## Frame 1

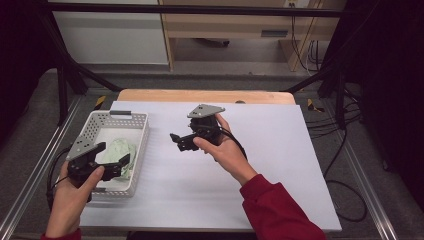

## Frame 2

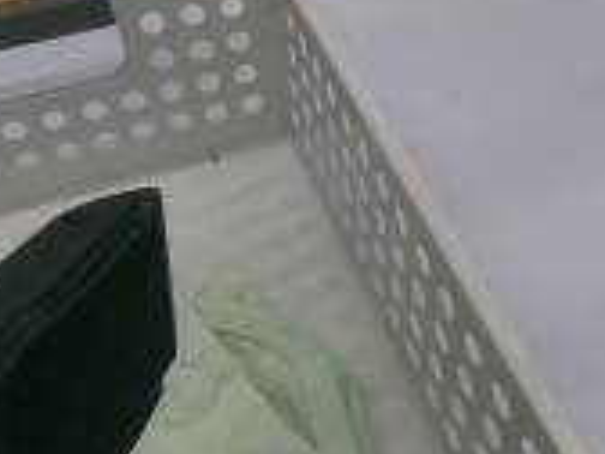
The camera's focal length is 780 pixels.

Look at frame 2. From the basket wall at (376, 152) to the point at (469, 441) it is 8.6 cm.
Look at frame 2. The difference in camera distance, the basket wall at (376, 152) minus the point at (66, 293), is 15.4 cm.
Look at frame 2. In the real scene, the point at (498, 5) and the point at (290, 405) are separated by 24.9 cm, point to point.
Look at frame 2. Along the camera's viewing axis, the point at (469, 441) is 21.6 cm out.
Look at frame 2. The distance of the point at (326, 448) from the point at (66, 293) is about 17.0 cm.
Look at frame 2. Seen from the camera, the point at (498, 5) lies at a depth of 39.4 cm.
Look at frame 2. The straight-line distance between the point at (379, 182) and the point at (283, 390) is 7.2 cm.
